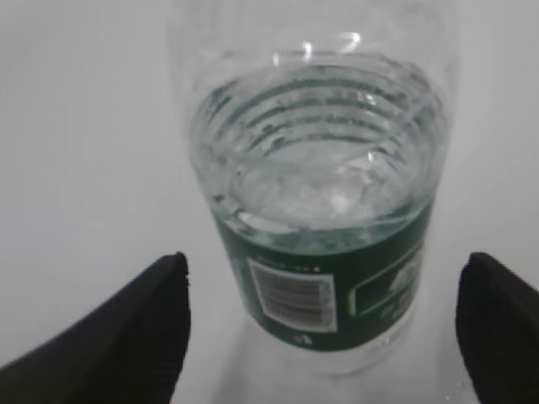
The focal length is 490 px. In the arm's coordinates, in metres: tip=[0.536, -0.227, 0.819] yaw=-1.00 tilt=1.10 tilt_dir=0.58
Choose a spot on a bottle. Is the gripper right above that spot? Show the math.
Bottle: at (317, 176)
Spot straight below the gripper: (319, 272)
Offset right in the image ≈ 0.000 m
Offset up in the image ≈ 0.082 m
Image right, in the arm's axes = (cos(yaw), sin(yaw)) = (cos(-1.00), sin(-1.00)) = (0.540, -0.841)
Image up, in the arm's axes = (-sin(yaw), cos(yaw)) = (0.841, 0.540)
Move = offset right × image right + offset up × image up = 0.000 × (0.540, -0.841) + 0.082 × (0.841, 0.540) = (0.069, 0.044) m
New position = tip + move = (0.536, -0.227) + (0.069, 0.044) = (0.605, -0.183) m
Distance to move = √(0.069² + 0.044²) = 0.082 m
Lined up (within 0.02 m)? 0.082 ≥ 0.02, so no
